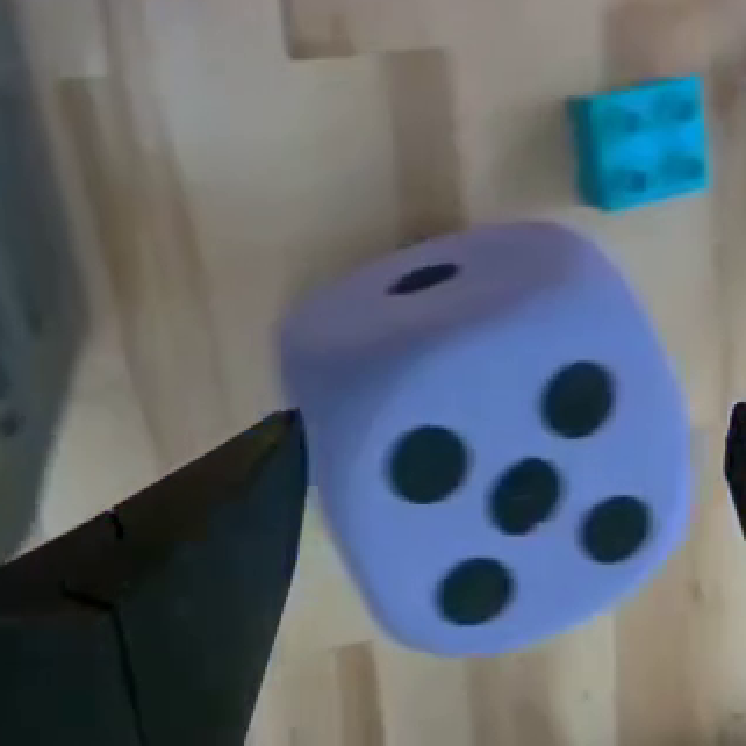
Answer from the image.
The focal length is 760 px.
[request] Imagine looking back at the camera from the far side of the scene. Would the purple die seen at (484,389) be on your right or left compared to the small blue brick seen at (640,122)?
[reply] right
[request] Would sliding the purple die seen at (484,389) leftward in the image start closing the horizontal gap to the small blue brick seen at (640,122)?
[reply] no
